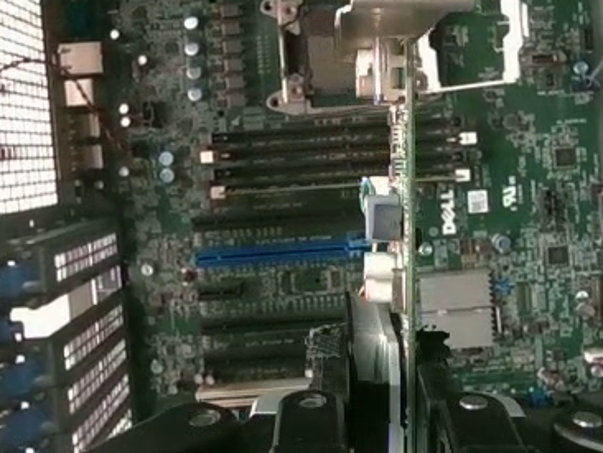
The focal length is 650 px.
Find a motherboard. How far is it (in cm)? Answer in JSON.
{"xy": [247, 150], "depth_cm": 37.7}
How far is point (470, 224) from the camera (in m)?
0.39
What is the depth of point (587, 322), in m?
0.39
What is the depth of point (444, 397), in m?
0.11
